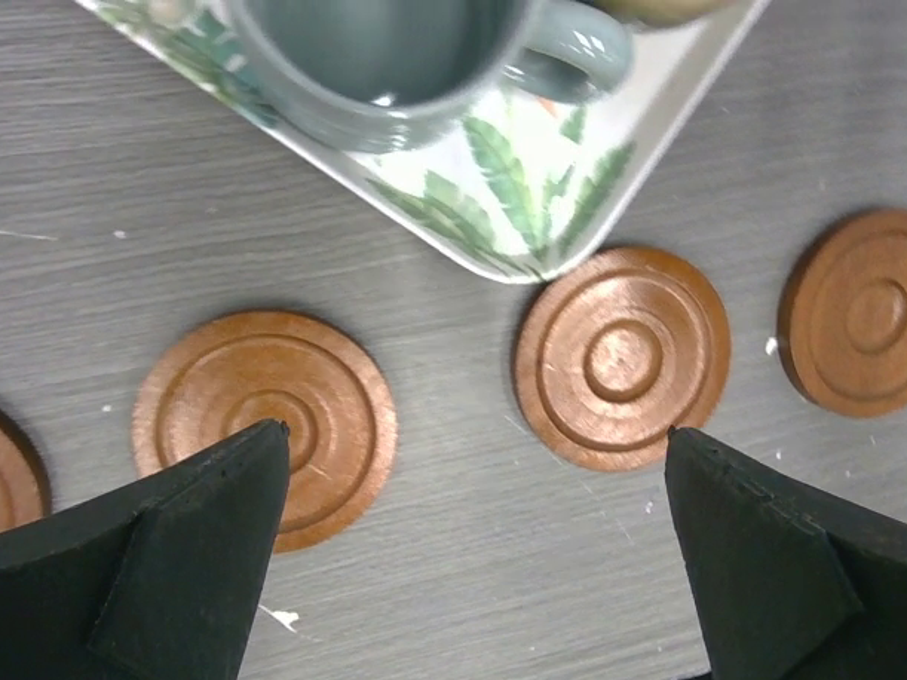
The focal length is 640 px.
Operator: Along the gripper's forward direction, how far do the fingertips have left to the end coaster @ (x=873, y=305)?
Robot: 15.3 cm
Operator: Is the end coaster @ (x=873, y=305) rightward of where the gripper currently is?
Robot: yes
